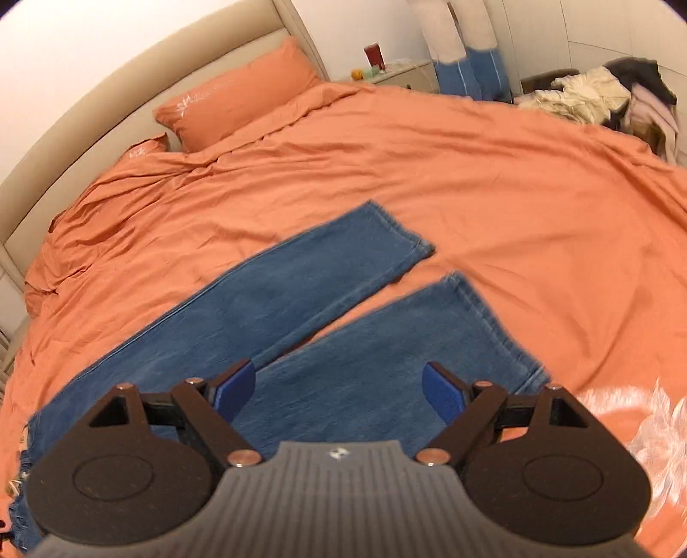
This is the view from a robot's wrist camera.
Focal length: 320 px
Question: If I drew a straight line from the spot at 324,268 to the orange bedcover located at 494,193, how long would it be? A rough figure will do.
Answer: 0.27 meters

Question: depth of the orange bedcover located at 494,193
A rough figure will do.
Answer: 0.41 meters

Question: the nightstand located at 399,73 further than 0.5 meters from cam
True or false?
Answer: true

Question: The spot at 108,211 or the spot at 97,418, which one's closer?
Answer: the spot at 97,418

Question: Judging from the image, how far is the spot at 225,57 from the beige headboard located at 129,86? A rough figure will do.
Answer: 0.46 meters

Question: Report the point-to-point distance between the spot at 171,313 and the nightstand located at 399,73. A rough figure will do.
Answer: 1.47 meters

Question: Which is nearer to the camera, would you say: the spot at 225,57 or the beige headboard located at 129,86?
Answer: the beige headboard located at 129,86

Question: Compute the depth of the spot at 324,268 in camera coordinates. A rough figure will do.
Answer: 0.43 meters

